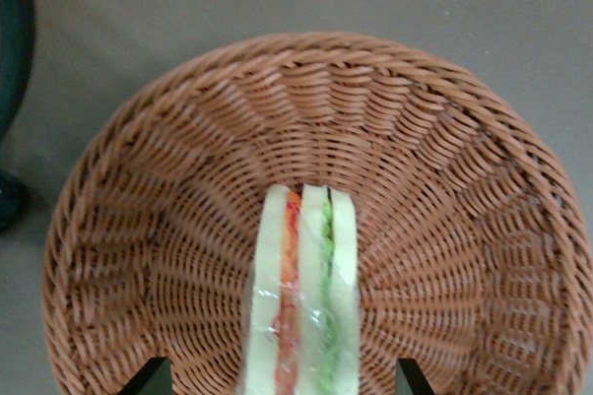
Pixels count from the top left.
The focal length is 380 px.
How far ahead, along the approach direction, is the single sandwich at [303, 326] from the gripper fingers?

0.009 m

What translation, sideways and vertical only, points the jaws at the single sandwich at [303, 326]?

right by 0.007 m, up by 0.013 m

